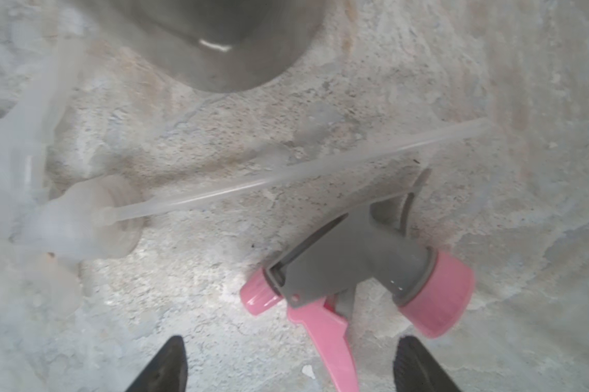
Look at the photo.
Prompt: Camera view: the translucent nozzle @ column 34, row 174 left or right of the gripper?
Response: left

Prompt: Operator check: the grey-and-pink nozzle @ column 364, row 264 left or right of TCP?
Response: right

